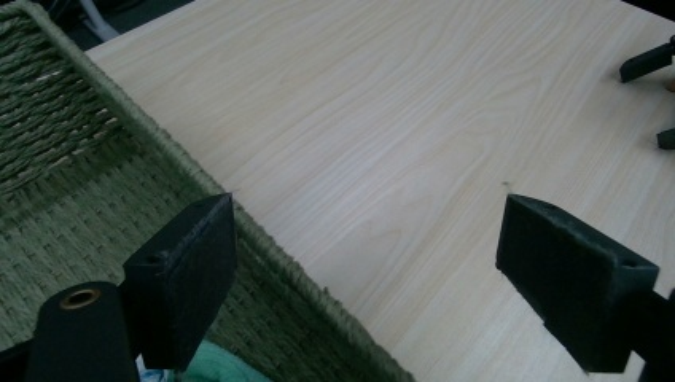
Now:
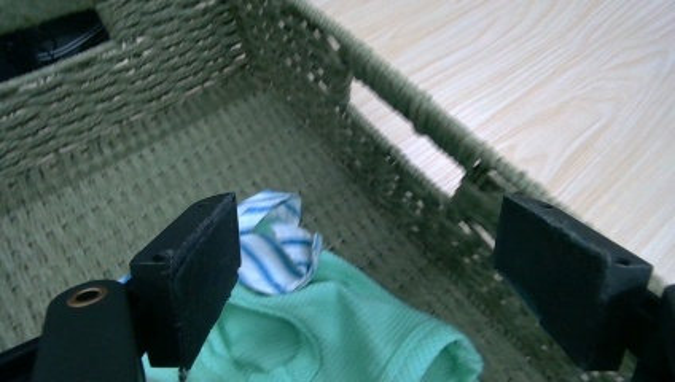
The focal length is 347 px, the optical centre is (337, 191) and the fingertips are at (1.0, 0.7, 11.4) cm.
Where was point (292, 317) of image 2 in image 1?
out of view
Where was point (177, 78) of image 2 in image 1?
[34, 153]
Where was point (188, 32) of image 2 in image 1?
[34, 106]
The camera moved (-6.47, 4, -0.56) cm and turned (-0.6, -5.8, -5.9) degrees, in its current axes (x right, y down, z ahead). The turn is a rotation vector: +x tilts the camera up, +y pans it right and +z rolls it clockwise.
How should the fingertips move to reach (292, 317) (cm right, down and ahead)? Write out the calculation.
Same point in image 1: out of view, so can't triangulate
Depth by eye ≈ 18.3 cm
Right of the camera = (x − centre x) × depth / focal length = (292 − 337) × 18.3 / 347 = -2.4 cm
Down from the camera = (y − centre y) × depth / focal length = (317 − 191) × 18.3 / 347 = 6.6 cm
Offset = (right, down, depth) − fingertips = (-2.4, 6.6, 18.3) − (1.0, 0.7, 11.4) = (-3.4, 5.9, 6.9) cm
Between the fingers? no
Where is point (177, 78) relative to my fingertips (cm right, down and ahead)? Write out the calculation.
Same point in image 1: (34, 153)
Lens distortion: small
Corrected for the turn = (34, 153) rotated by (0.6, 5.8, 5.9) degrees = (96, 125)
Shift in x = 96 − 177 = -81 px
Pixels from centre = 96 − 337 = -241 px
Depth = (focal length × move right − pixels from centre × move ahead) / shift = (347 × (-6.47) − (-241) × (-0.56)) / (-81) = (-2245.09 − 134.96) / (-81) = -2380.05 / (-81) = 29.4 cm
Right of the camera = (x − centre x) × depth / focal length = (177 − 337) × 29.4 / 347 = -13.6 cm
Down from the camera = (y − centre y) × depth / focal length = (78 − 191) × 29.4 / 347 = -9.6 cm
Offset = (right, down, depth) − fingertips = (-13.6, -9.6, 29.4) − (1.0, 0.7, 11.4) = (-14.6, -10.3, 18.0) cm
Between the fingers? no
